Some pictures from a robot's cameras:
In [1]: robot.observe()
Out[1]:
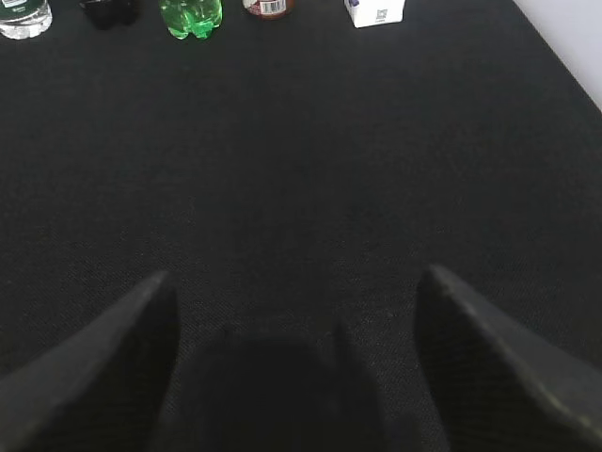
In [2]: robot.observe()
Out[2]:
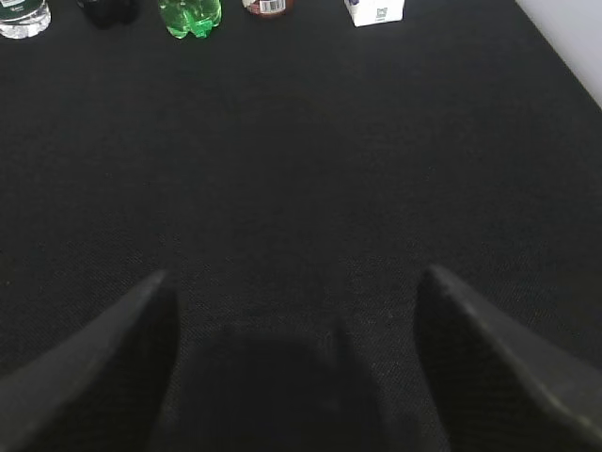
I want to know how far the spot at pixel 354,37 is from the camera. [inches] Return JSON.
{"value_in": 16.9}
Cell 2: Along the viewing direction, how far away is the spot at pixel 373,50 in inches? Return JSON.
{"value_in": 16.4}
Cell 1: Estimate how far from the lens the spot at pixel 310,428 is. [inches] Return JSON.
{"value_in": 9.2}
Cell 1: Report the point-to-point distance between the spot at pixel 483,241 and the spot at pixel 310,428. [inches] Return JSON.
{"value_in": 6.1}
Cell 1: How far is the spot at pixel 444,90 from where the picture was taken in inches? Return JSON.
{"value_in": 15.1}
